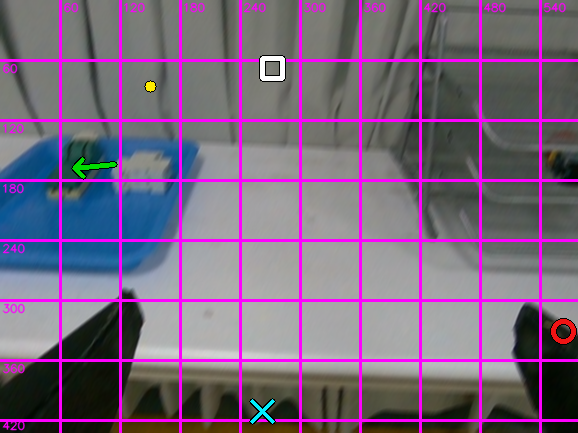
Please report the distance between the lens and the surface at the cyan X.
About 1.079 m.
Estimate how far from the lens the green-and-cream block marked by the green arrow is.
About 0.640 m.
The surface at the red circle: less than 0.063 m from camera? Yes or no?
No.
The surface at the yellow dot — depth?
About 0.729 m.
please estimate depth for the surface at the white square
About 0.724 m.
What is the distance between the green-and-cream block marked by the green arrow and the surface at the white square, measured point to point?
About 0.333 m.
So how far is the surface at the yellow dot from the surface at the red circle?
About 0.733 m.
